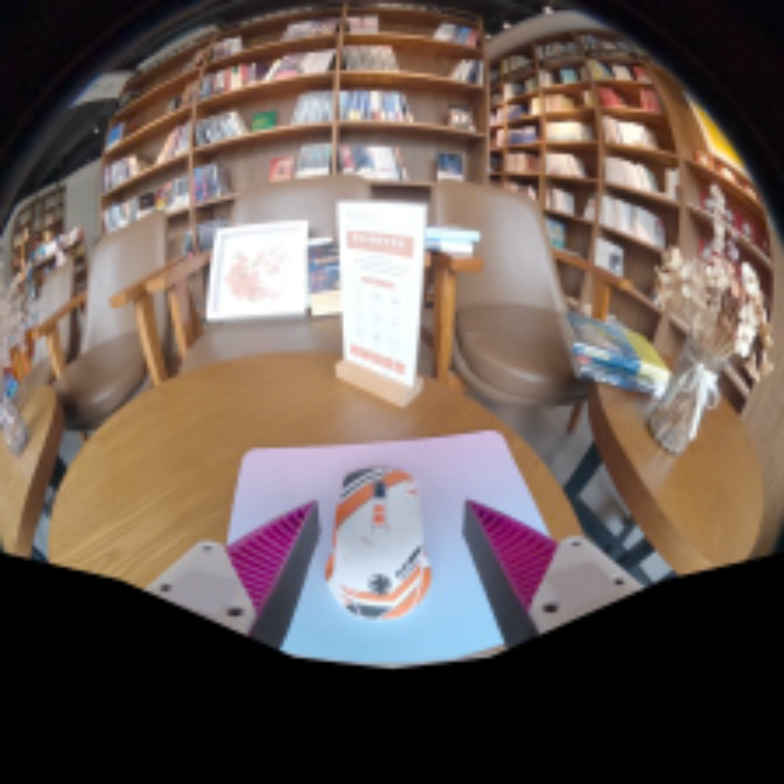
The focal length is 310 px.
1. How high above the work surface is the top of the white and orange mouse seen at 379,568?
4 cm
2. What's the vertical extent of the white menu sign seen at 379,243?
20 cm
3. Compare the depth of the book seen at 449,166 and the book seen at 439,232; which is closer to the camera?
the book seen at 439,232
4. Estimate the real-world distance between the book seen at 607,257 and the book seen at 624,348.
192 cm
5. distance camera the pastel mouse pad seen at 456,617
16 cm
